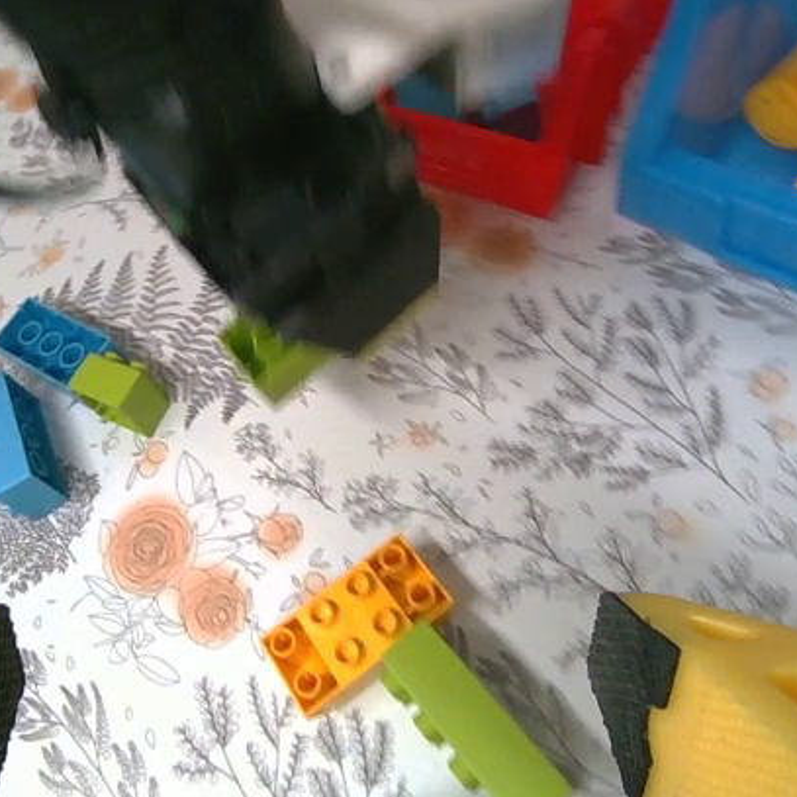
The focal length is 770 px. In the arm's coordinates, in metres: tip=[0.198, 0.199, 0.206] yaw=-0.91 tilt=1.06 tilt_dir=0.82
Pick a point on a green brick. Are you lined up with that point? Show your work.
Green brick: at (496, 758)
Where the gripper would land if lowered straight down: (461, 764)
Offset right in the image: about 0.011 m
Offset up in the image: about 0.001 m
Image right, in the arm's axes = (cos(yaw), sin(yaw)) = (cos(-0.91), sin(-0.91)) = (0.614, -0.790)
Image up, in the arm's axes = (-sin(yaw), cos(yaw)) = (0.790, 0.614)
Move = offset right * image right + offset up * image up = 0.011 * (0.614, -0.790) + 0.001 * (0.790, 0.614) = (0.008, -0.008) m
New position = tip + move = (0.198, 0.199) + (0.008, -0.008) = (0.206, 0.191) m
Length of the move = sqrt(0.008^2 + (-0.008)^2) = 0.011 m
Lined up (within 0.02 m)? 0.011 < 0.02, so yes
